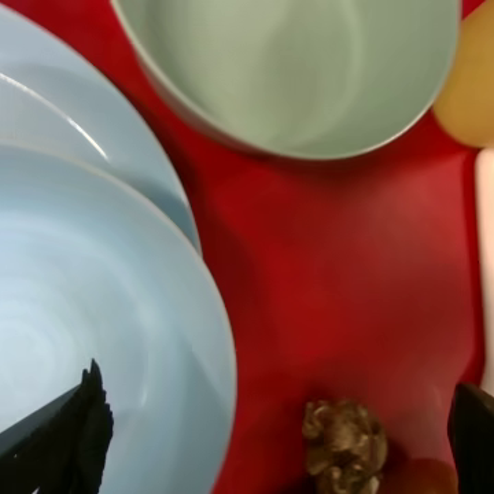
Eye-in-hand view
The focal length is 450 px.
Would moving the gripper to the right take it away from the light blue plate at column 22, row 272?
yes
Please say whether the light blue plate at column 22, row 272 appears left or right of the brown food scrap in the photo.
left
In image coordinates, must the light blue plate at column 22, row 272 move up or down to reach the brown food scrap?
down
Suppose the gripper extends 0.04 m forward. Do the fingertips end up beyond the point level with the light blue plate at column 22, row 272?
no
